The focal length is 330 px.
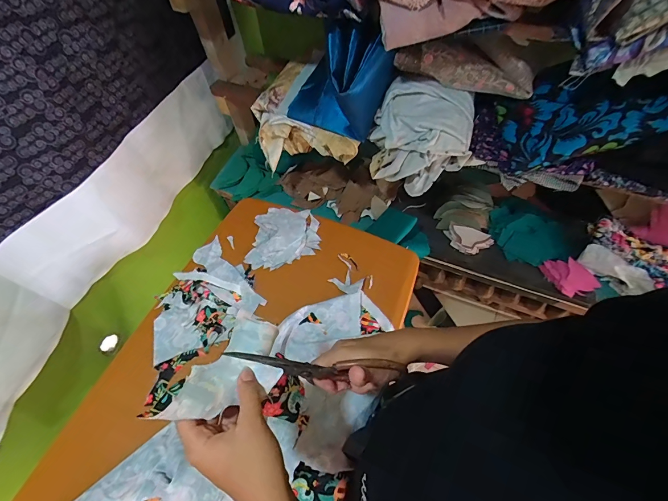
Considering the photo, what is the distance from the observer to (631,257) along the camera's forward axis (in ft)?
2.359

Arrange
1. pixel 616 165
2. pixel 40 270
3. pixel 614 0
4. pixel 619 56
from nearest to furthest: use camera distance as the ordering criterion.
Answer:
pixel 614 0 < pixel 619 56 < pixel 616 165 < pixel 40 270

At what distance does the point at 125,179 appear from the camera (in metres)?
0.789

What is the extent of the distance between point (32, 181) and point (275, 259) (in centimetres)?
47.3

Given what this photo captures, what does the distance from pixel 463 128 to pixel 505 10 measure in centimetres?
18.4

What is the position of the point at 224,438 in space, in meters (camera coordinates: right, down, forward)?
(-0.092, 0.157, 0.276)

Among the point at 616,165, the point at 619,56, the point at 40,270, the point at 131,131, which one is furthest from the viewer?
the point at 131,131

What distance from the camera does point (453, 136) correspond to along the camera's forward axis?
0.607 m

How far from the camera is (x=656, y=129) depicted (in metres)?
0.513

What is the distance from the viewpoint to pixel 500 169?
0.635 m

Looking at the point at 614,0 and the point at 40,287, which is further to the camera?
the point at 40,287

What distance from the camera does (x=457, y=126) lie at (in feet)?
1.995

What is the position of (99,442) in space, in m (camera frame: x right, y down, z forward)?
(-0.422, 0.346, 0.597)

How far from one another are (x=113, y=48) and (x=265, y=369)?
75.1cm

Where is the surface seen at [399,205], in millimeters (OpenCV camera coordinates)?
(181, -124, 917)

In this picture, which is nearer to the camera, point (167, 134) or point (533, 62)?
point (533, 62)

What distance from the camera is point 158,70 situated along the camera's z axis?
2.639 ft

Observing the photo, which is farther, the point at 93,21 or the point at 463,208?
the point at 463,208

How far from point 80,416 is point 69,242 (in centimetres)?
36.9

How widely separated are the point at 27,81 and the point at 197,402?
640 mm

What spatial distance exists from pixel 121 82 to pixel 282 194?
1.463 feet

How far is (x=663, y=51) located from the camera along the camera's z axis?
0.415 meters

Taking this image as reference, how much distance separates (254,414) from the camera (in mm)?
291
